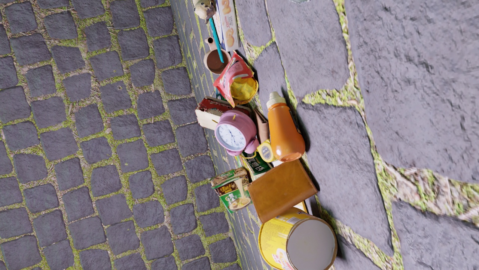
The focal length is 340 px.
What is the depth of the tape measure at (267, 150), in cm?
89.4
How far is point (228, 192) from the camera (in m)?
1.00
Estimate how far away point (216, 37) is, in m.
1.01
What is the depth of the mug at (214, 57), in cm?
116.0
